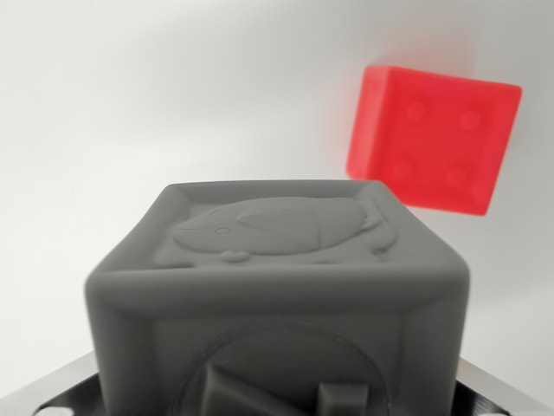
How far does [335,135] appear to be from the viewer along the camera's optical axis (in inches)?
9.09

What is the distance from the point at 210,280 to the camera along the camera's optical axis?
0.224ft

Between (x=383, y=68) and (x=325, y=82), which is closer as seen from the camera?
(x=383, y=68)

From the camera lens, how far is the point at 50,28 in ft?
0.71

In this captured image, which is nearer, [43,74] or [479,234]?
[43,74]

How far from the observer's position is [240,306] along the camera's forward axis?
0.07 metres

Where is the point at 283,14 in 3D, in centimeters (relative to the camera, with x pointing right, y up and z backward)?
(0.0, 9.5, -21.4)

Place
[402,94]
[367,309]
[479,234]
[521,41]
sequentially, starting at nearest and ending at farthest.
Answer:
[367,309] < [402,94] < [521,41] < [479,234]

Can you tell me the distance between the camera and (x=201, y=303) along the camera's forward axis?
2.67 inches

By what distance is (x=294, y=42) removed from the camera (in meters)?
0.22

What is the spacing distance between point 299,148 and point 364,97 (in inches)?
1.70

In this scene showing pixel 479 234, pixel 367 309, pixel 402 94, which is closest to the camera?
pixel 367 309

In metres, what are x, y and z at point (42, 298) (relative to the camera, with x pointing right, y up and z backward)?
(-0.141, -0.052, -0.259)

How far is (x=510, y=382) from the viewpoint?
273mm

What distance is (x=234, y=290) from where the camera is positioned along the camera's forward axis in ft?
0.22

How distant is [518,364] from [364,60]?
8.01 inches

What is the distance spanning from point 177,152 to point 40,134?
7.2 cm

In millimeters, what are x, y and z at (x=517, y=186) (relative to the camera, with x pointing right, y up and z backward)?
(126, 12, -238)

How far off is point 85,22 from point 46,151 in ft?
0.23

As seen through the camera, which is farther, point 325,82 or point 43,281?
point 43,281

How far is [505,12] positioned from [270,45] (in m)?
0.12

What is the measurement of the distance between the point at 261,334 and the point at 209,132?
176 millimetres

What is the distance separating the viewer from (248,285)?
0.224 ft
